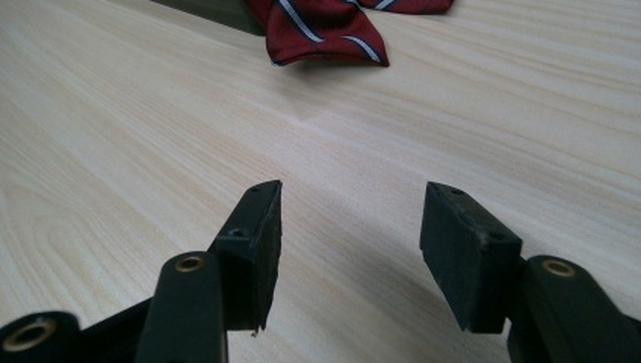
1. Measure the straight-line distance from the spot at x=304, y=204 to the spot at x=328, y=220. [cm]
1.4 cm.
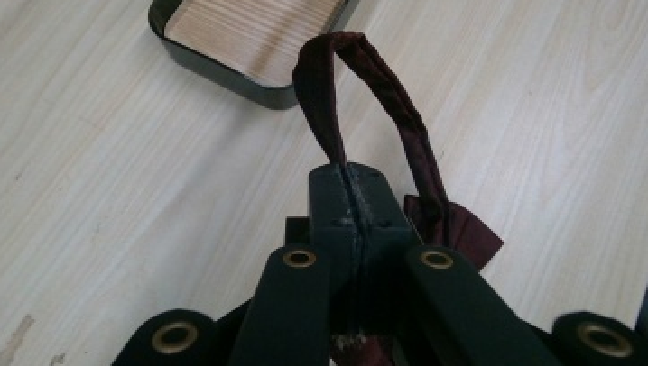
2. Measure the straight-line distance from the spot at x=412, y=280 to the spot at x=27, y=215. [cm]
23.1 cm.
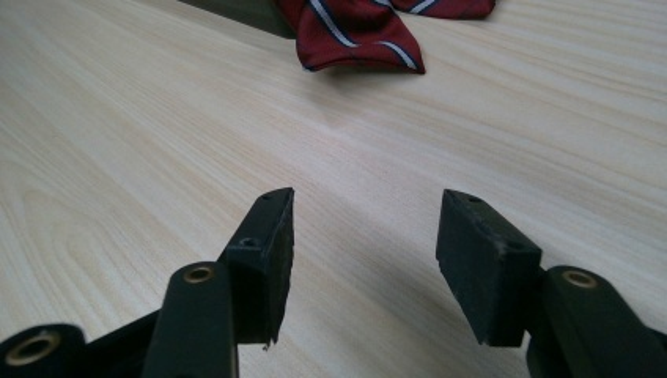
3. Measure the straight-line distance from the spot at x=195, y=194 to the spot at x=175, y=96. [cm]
7.2 cm.
